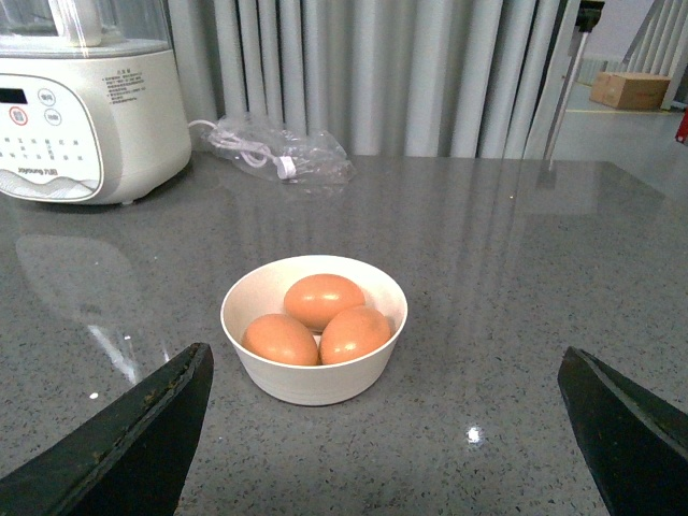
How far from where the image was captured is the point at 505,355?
303mm

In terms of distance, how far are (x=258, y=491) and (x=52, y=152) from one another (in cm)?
42.1

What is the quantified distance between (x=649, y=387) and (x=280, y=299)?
25.6cm

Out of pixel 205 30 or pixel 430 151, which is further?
pixel 430 151

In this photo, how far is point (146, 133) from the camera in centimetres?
49.0

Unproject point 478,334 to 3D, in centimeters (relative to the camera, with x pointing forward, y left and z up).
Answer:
(32.3, -10.1, -5.4)

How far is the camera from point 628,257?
42.7 cm

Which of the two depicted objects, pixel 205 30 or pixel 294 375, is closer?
pixel 294 375

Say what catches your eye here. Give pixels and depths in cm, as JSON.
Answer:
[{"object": "round white bowl", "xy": [312, 382], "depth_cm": 23.7}]

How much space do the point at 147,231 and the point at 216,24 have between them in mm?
357

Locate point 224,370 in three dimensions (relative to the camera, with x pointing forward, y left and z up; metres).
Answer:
(0.288, 0.081, -0.072)

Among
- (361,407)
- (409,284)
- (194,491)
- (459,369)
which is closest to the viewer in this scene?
(194,491)

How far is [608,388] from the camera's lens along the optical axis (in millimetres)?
84

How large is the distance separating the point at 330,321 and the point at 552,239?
0.307 meters

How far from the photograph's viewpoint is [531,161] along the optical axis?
0.697 meters

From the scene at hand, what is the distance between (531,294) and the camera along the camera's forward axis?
37.1cm

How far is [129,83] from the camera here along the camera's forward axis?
1.495 ft

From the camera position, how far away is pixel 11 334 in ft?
1.042
